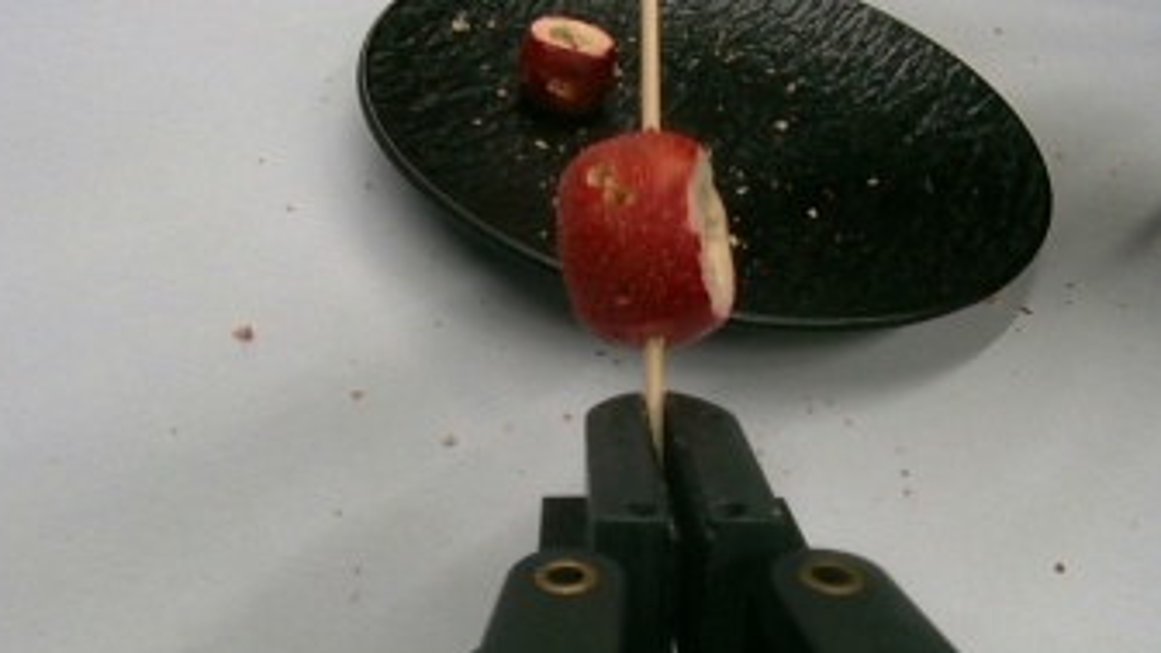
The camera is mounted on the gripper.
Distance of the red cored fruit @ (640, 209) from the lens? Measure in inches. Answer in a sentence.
From the lens, the red cored fruit @ (640, 209) is about 3.3in away.
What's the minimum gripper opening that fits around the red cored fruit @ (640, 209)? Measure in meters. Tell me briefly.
The red cored fruit @ (640, 209) has a width of 0.020m.
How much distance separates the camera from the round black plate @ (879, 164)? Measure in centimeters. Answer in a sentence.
The camera sees the round black plate @ (879, 164) at a depth of 23.7cm.
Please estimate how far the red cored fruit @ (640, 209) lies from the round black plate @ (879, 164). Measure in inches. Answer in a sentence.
The vector from the red cored fruit @ (640, 209) to the round black plate @ (879, 164) has a length of 7.3in.
